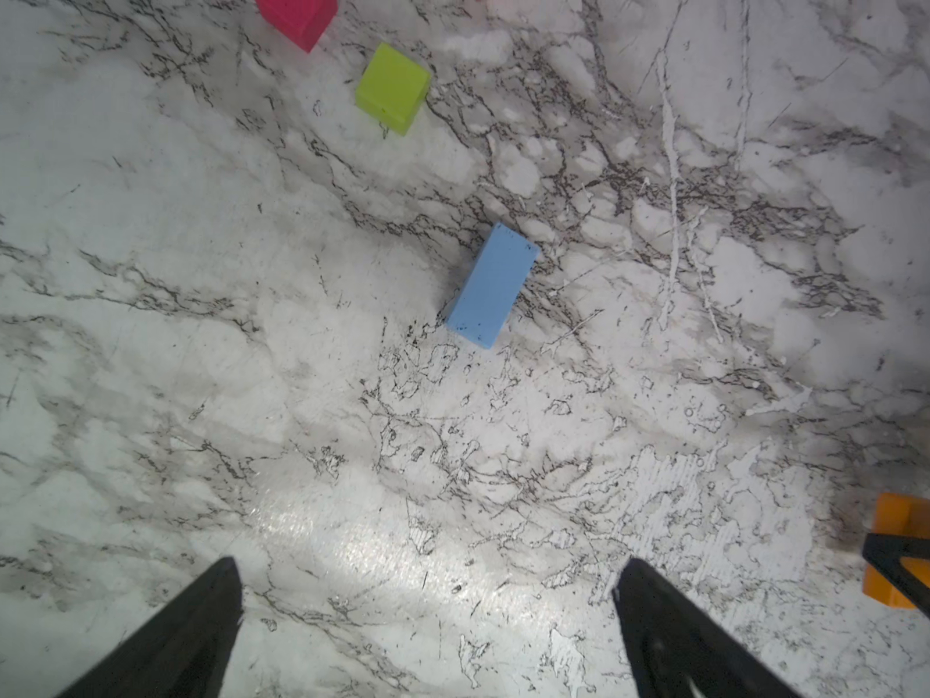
If you cut the photo vertically between the light blue block at x=505, y=257 and the magenta block at x=308, y=27, would the magenta block at x=308, y=27 be on the right-hand piece? Answer: no
Turned upside down, would this picture show the light blue block at x=505, y=257 on the gripper's left? Answer: yes
If a right-to-left scan line sweeps across the photo, does it pass the gripper after or before the magenta block at x=308, y=27? Answer: before
